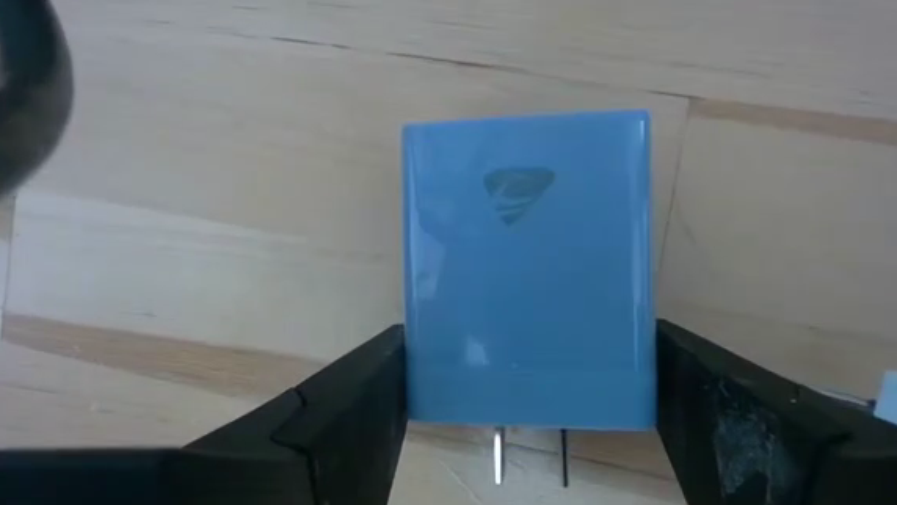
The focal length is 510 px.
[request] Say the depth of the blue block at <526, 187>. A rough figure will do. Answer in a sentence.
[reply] The camera sees the blue block at <526, 187> at a depth of 0.09m.
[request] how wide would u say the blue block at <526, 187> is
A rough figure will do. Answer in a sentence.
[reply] A gripper closing on the blue block at <526, 187> needs an opening of about 0.04m.
